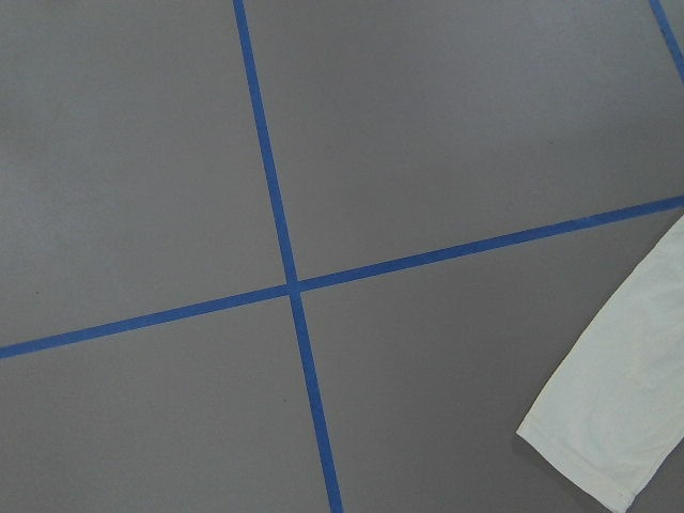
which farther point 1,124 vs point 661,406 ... Point 1,124.
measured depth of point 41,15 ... 20.3 inches.
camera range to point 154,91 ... 19.2 inches.
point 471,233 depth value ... 17.4 inches.
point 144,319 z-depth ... 17.3 inches.
